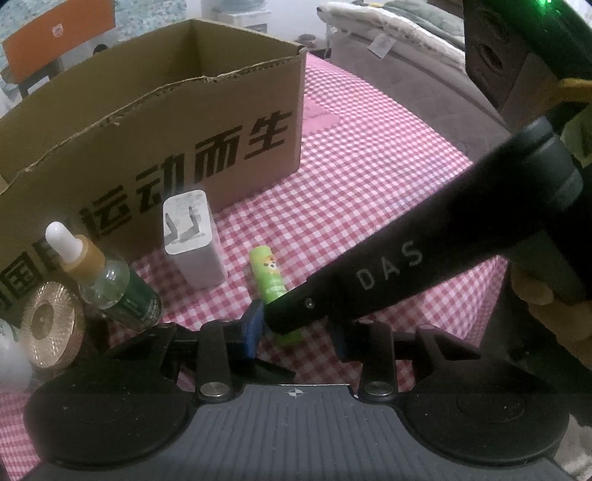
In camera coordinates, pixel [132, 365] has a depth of 6 cm.
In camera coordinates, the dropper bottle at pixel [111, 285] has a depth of 11 cm.
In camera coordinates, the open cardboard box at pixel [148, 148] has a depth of 12 cm.
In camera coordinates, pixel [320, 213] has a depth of 20 cm.
